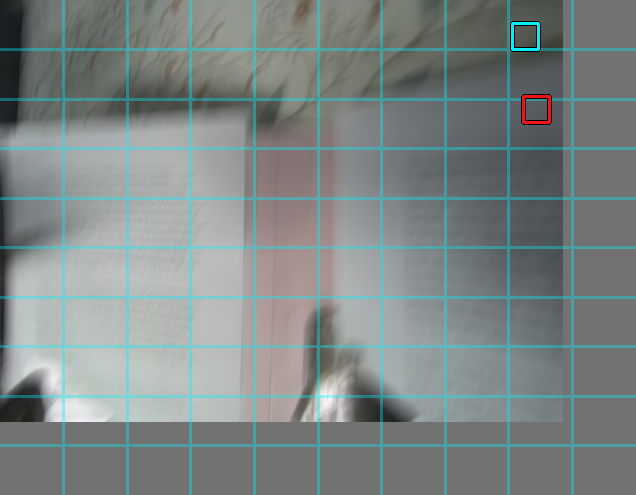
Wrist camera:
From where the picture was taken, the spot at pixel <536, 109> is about 159 millimeters away.
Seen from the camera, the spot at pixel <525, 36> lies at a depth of 163 millimeters.
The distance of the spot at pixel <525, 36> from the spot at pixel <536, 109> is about 30 millimeters.
